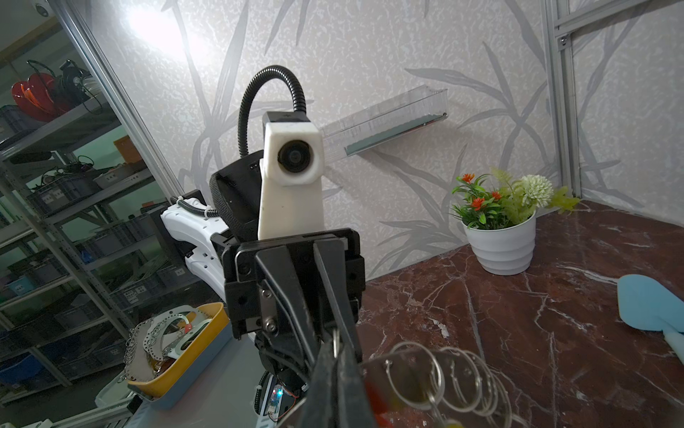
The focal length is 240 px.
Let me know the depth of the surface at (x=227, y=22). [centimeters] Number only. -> 57.4
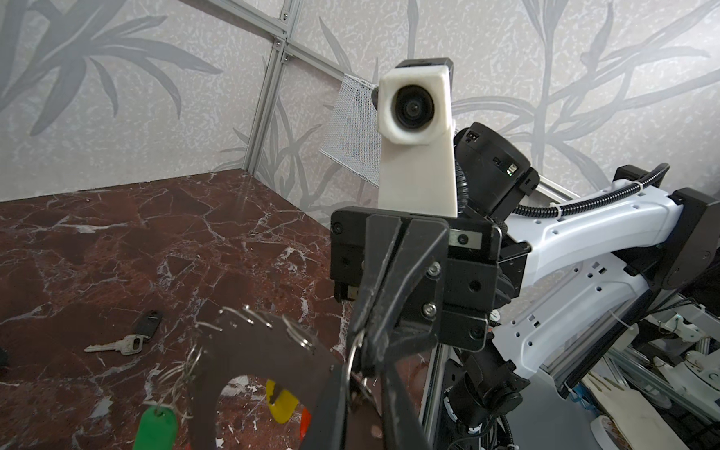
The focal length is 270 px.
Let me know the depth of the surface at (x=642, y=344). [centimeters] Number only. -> 104.4
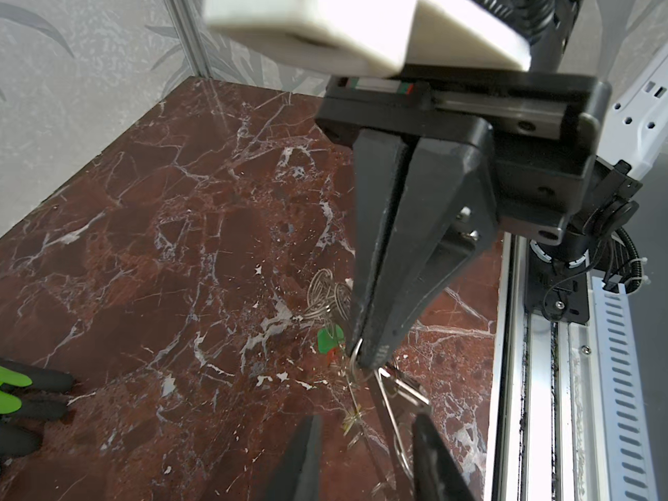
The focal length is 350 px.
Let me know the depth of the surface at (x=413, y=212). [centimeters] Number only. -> 11.3
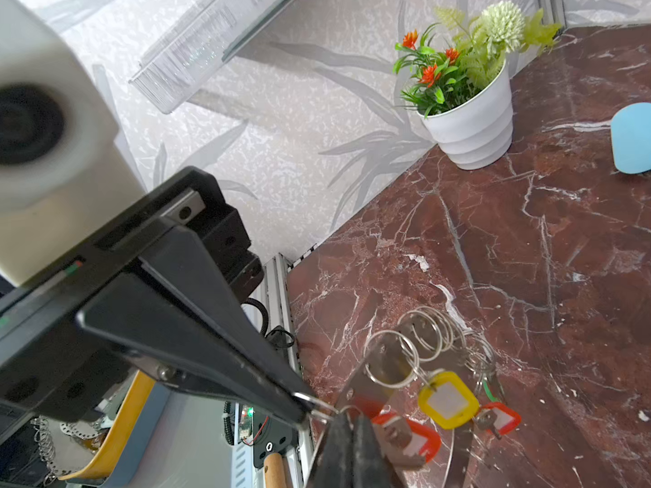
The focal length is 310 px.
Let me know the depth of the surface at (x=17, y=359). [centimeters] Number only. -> 9.7
